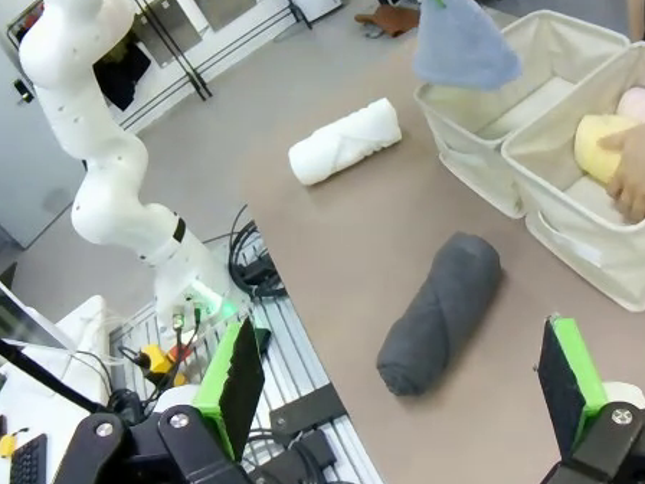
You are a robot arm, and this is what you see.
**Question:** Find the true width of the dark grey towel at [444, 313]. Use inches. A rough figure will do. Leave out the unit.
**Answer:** 3

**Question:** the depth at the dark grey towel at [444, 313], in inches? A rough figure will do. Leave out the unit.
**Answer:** 23

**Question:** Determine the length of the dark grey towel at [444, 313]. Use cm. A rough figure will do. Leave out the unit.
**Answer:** 21

